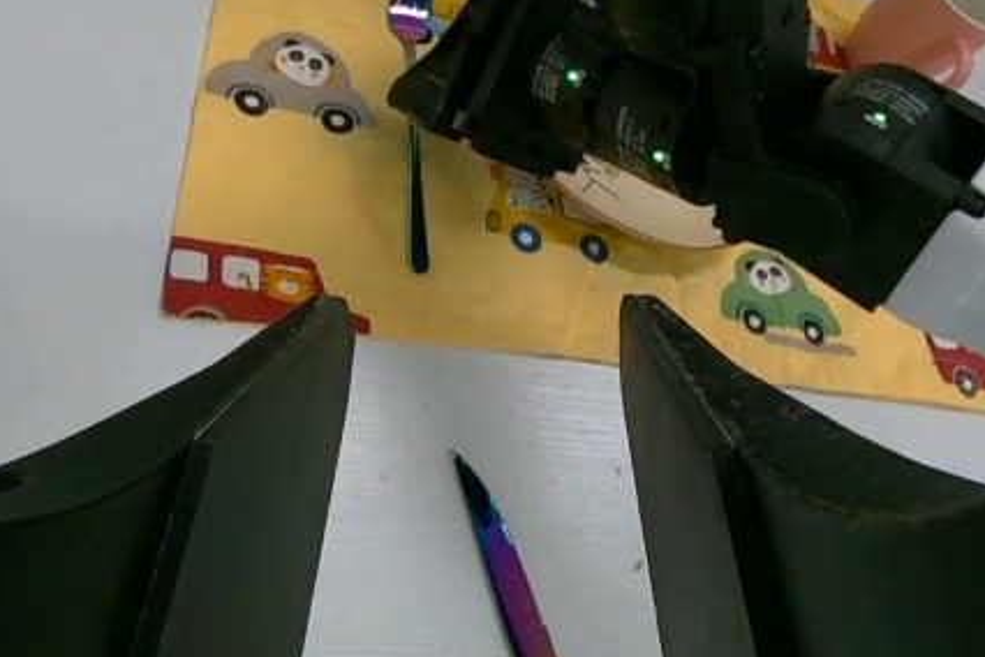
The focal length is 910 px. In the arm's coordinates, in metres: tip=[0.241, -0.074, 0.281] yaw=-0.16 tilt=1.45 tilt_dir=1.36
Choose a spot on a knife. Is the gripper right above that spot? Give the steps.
Knife: at (526, 632)
Going straight down, the gripper lands at: (236, 582)
Gap right in the picture ≈ 0.129 m
Gap up in the picture ≈ -0.014 m
Picture right, in the arm's axes = (cos(yaw), sin(yaw)) = (cos(-0.16), sin(-0.16)) = (0.987, -0.159)
Picture up, in the arm's axes = (-sin(yaw), cos(yaw)) = (0.159, 0.987)
Move = gap right * picture right + gap up * picture up = 0.129 * (0.987, -0.159) + (-0.014) * (0.159, 0.987) = (0.125, -0.034) m
Goal = tip + move = (0.241, -0.074) + (0.125, -0.034) = (0.366, -0.108) m
Length of the move = sqrt(0.125^2 + (-0.034)^2) = 0.130 m
Lined up (within 0.02 m)? 0.130 >= 0.02, so no
